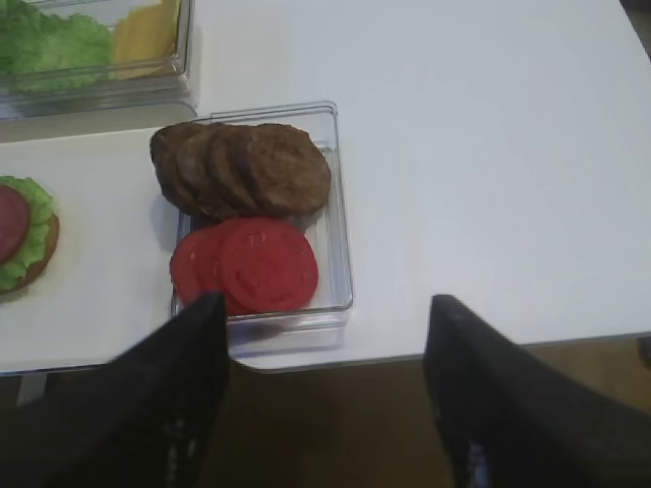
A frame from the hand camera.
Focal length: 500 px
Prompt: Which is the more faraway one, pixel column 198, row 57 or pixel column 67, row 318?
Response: pixel column 198, row 57

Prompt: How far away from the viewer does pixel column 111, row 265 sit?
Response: approximately 43.3 centimeters

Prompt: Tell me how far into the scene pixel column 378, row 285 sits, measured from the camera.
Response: approximately 40.8 centimeters

